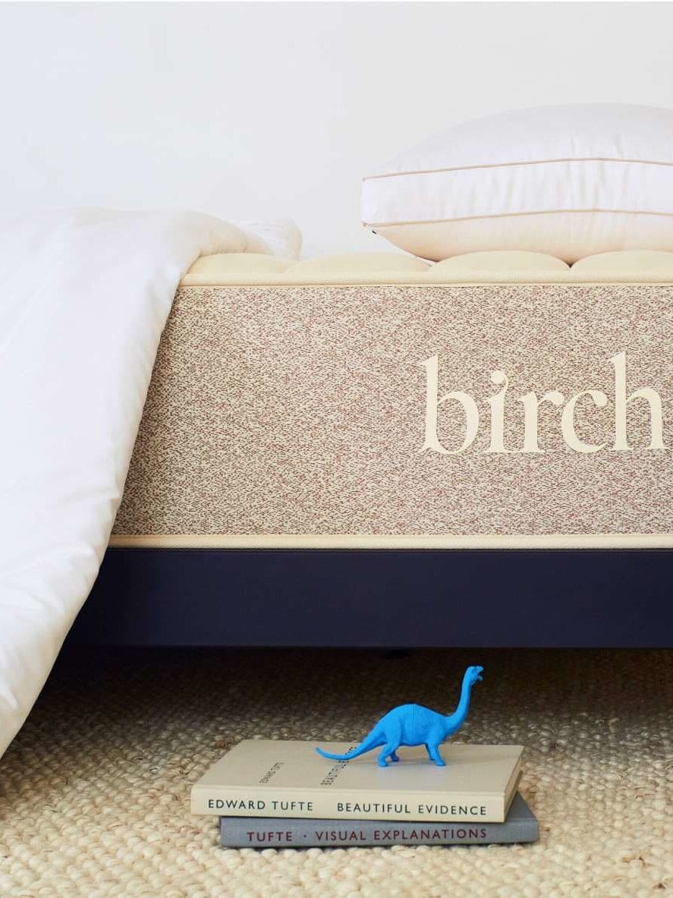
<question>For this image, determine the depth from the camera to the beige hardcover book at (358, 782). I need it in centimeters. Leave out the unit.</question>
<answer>133.6</answer>
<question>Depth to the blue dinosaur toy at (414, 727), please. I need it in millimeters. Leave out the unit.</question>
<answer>1360</answer>
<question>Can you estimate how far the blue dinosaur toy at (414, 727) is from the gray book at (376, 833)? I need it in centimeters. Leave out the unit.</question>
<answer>9.8</answer>
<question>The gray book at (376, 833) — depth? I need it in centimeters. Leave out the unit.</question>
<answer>132.2</answer>
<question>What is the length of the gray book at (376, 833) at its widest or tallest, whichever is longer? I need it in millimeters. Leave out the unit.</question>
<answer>273</answer>
